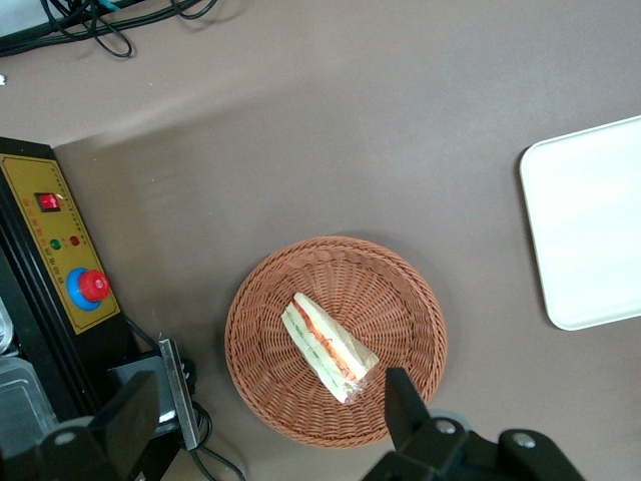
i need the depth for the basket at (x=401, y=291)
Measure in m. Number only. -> 0.54
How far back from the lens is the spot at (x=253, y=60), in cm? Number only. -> 53
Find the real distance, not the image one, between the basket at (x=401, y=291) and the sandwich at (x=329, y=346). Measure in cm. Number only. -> 13
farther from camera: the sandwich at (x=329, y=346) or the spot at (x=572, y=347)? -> spot at (x=572, y=347)
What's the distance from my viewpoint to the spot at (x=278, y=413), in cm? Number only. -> 54
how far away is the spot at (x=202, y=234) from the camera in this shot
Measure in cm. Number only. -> 56
